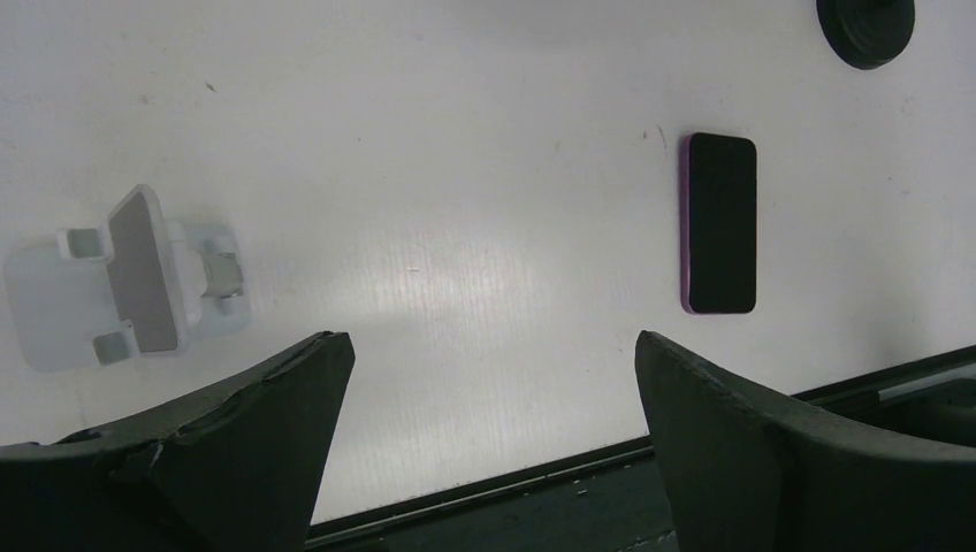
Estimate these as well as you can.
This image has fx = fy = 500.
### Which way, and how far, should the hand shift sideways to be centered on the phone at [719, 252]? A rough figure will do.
Right by 18 centimeters.

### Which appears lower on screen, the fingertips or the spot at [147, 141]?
The fingertips.

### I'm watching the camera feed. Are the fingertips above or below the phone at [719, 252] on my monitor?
Below.

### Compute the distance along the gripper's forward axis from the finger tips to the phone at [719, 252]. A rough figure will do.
20 centimeters.

